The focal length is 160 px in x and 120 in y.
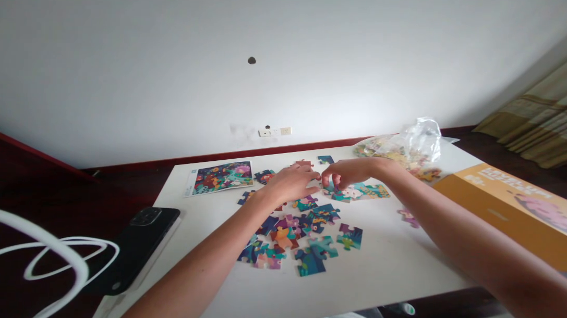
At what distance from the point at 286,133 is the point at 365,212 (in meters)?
1.15

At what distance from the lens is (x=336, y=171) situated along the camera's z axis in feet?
1.10

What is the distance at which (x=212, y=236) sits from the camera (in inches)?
9.93

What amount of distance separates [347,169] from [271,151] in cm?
135.1

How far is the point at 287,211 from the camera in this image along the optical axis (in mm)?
356

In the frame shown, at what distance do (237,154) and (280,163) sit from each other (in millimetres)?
1145

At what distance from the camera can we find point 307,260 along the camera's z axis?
0.27 metres

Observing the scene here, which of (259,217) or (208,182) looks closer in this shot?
(259,217)

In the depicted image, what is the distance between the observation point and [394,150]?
1.481 ft

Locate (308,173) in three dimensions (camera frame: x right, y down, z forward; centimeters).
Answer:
(5.5, 4.3, 35.3)

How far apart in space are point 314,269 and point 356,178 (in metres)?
0.22

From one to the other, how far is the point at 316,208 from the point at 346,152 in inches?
10.13

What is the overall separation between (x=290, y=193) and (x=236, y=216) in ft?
0.35

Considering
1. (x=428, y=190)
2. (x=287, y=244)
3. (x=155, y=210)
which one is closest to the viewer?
(x=428, y=190)

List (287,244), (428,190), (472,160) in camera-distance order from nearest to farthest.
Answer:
(428,190), (287,244), (472,160)

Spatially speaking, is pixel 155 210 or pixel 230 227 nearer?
pixel 230 227

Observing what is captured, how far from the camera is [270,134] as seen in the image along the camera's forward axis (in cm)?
137.5

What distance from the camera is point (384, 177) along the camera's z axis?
0.26m

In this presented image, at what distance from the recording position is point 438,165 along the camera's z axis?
0.43 metres

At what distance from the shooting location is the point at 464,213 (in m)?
0.21

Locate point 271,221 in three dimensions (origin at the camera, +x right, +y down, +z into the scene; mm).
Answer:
(-26, 174, 337)

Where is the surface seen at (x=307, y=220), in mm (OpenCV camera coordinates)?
(51, 170, 332)
